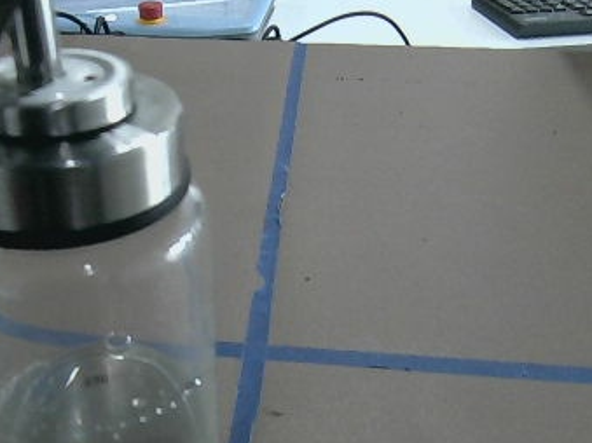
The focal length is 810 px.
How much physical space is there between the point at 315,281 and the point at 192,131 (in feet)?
0.610

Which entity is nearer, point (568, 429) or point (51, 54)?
point (51, 54)

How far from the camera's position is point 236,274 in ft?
1.309

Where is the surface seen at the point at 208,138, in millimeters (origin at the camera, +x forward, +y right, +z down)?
(531, -57, -54)

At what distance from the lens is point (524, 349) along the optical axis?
14.25 inches

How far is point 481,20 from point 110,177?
39.31 inches

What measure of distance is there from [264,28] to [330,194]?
0.568 metres

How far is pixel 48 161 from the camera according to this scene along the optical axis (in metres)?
0.144

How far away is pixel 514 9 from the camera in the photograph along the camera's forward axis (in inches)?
42.04

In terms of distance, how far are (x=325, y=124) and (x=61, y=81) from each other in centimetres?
41.1

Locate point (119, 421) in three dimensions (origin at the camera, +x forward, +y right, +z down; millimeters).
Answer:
(174, -39, 44)

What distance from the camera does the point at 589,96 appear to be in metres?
0.612

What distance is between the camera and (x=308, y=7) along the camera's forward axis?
111.0cm

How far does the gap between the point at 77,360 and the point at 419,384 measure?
203 millimetres

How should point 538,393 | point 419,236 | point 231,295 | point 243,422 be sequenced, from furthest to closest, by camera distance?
1. point 419,236
2. point 231,295
3. point 538,393
4. point 243,422

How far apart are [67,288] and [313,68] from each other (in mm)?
510

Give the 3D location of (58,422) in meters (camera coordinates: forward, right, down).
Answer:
(0.171, -0.052, 0.044)

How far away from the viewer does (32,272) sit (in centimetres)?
15.4

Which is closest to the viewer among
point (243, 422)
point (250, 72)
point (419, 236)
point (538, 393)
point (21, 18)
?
point (21, 18)

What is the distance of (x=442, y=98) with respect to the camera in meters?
0.602

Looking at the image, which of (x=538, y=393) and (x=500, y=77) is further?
(x=500, y=77)

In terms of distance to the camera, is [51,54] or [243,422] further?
[243,422]

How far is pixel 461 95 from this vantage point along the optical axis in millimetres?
609
